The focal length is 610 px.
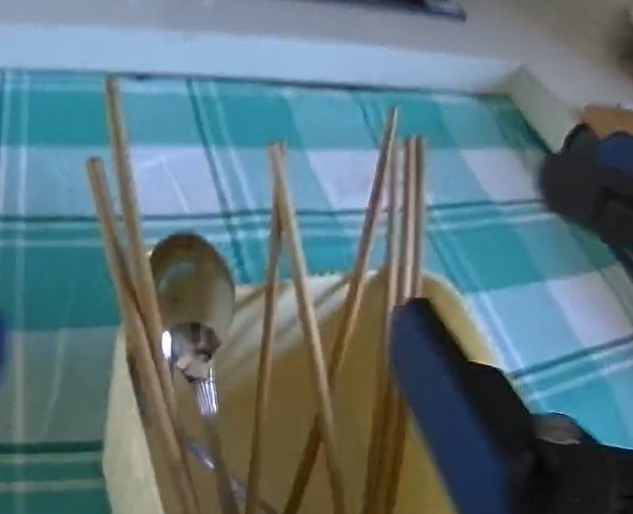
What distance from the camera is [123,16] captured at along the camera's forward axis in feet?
1.677

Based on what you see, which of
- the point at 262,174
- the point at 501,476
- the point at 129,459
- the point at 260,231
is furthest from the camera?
the point at 262,174

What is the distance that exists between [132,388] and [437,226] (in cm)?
36.6

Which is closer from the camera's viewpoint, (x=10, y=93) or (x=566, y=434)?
(x=566, y=434)

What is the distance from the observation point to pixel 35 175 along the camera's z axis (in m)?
0.423

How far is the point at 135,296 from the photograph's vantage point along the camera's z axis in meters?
0.225

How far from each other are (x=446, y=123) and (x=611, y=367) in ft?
1.036

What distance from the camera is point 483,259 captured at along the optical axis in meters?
0.516

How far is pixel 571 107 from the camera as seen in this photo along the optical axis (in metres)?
0.646

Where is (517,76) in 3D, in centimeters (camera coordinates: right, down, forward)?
(25.7, -21.1, 70.2)

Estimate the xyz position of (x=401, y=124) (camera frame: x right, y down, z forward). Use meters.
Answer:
(0.091, -0.134, 0.615)

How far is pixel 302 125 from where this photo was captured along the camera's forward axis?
0.565 meters

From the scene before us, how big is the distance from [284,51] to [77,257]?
0.304 meters

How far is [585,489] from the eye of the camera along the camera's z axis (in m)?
0.078

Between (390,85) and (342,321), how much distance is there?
0.425m

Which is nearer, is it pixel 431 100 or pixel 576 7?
pixel 431 100

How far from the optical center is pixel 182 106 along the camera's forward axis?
52.5 cm

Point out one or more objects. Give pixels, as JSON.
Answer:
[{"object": "spoon", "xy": [195, 282]}]
